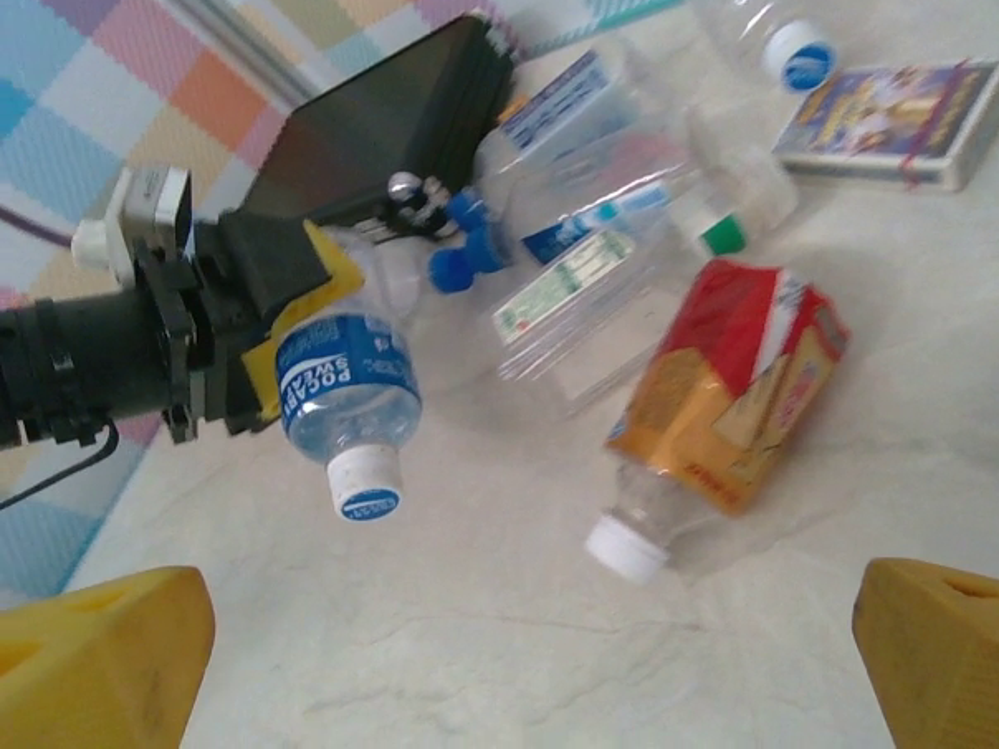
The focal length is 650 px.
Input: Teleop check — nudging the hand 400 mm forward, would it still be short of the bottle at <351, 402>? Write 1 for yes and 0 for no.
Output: 0
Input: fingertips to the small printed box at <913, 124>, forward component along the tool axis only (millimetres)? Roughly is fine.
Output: 237
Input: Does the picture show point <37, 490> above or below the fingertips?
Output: above
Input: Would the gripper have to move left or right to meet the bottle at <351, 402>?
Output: left
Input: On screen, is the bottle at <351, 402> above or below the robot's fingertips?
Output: above
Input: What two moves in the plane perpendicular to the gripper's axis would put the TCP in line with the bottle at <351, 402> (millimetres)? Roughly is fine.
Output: left 74, then down 67
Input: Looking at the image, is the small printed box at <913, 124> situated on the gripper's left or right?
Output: right
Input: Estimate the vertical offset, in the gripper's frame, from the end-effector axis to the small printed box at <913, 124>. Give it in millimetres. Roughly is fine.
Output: up 37
